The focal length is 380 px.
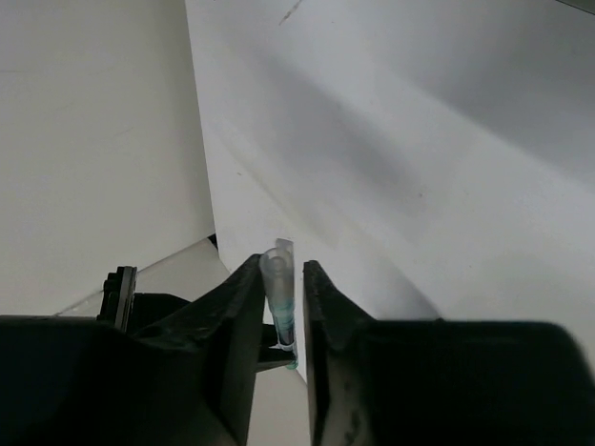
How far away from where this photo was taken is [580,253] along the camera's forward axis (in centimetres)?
19.4

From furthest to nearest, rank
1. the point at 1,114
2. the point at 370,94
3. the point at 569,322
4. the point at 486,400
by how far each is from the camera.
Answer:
1. the point at 1,114
2. the point at 370,94
3. the point at 569,322
4. the point at 486,400

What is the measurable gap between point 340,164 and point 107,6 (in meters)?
0.380

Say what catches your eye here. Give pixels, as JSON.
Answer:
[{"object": "clear-capped pen", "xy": [279, 299]}]

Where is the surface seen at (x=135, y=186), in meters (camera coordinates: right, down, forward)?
(-0.293, -0.066, 0.677)

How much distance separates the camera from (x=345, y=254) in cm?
39.5

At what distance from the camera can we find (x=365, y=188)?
0.321m

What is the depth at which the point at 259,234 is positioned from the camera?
0.589m

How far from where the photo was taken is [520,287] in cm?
23.3

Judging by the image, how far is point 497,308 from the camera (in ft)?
0.835

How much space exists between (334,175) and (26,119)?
0.431m

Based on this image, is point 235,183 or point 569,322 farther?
point 235,183

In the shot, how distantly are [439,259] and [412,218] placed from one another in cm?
3.7

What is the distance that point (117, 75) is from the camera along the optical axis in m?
0.531

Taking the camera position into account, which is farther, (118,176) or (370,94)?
(118,176)

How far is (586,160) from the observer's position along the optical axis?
0.174 meters

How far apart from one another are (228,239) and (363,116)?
51.4 cm

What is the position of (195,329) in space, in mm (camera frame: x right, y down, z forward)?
(-21, 22, 78)
